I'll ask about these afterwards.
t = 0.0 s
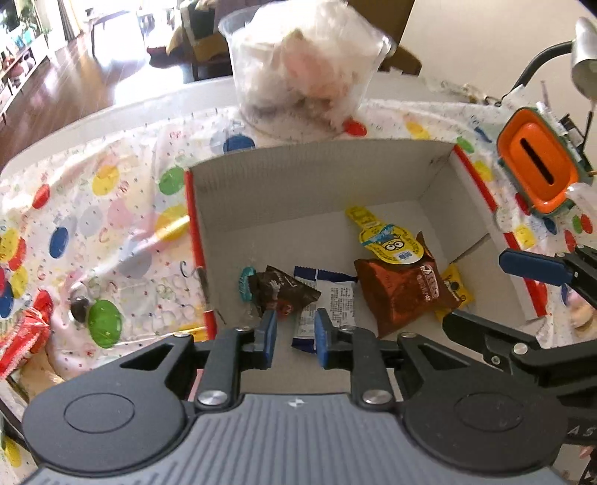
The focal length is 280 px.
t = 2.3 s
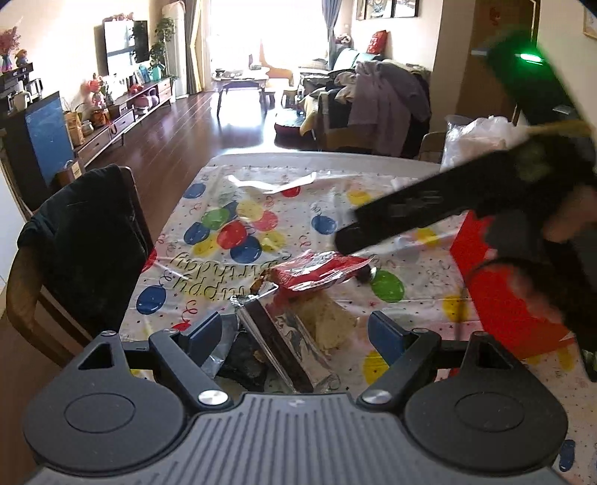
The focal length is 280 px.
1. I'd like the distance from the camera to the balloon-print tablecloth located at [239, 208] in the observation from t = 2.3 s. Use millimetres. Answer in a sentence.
The distance between the lens and the balloon-print tablecloth located at [239, 208] in the observation from t = 2.3 s is 441 millimetres.
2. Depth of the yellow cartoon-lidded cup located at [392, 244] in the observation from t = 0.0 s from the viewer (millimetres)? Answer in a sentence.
The depth at the yellow cartoon-lidded cup located at [392, 244] in the observation from t = 0.0 s is 257 millimetres.
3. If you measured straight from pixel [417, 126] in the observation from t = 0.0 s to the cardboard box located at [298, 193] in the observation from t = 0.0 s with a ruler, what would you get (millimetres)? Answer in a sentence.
The 3D distance between pixel [417, 126] in the observation from t = 0.0 s and the cardboard box located at [298, 193] in the observation from t = 0.0 s comes to 309 millimetres.
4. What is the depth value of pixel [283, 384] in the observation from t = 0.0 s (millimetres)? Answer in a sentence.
Seen from the camera, pixel [283, 384] in the observation from t = 0.0 s lies at a depth of 236 millimetres.
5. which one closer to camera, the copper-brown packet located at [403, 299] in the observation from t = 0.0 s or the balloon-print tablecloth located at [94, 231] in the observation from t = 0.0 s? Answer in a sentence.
Checking the copper-brown packet located at [403, 299] in the observation from t = 0.0 s against the balloon-print tablecloth located at [94, 231] in the observation from t = 0.0 s, the one with less depth is the copper-brown packet.
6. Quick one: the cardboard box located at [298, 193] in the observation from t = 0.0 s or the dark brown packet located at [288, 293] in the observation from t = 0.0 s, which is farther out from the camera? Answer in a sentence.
When the dark brown packet located at [288, 293] in the observation from t = 0.0 s and the cardboard box located at [298, 193] in the observation from t = 0.0 s are compared by camera distance, the farther is the cardboard box.
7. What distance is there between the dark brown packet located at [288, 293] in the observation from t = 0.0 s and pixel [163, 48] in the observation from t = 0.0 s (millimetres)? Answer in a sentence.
Going straight from the dark brown packet located at [288, 293] in the observation from t = 0.0 s to pixel [163, 48] in the observation from t = 0.0 s covers 2482 millimetres.
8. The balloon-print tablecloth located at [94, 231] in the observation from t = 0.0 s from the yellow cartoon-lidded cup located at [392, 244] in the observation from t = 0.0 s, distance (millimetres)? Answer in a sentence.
Taking depth into account, the balloon-print tablecloth located at [94, 231] in the observation from t = 0.0 s and the yellow cartoon-lidded cup located at [392, 244] in the observation from t = 0.0 s are 342 millimetres apart.
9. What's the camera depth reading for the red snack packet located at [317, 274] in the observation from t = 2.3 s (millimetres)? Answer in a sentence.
The camera sees the red snack packet located at [317, 274] in the observation from t = 2.3 s at a depth of 263 millimetres.
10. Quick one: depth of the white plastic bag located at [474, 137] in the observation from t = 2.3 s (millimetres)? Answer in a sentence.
The white plastic bag located at [474, 137] in the observation from t = 2.3 s appears at a camera distance of 428 millimetres.
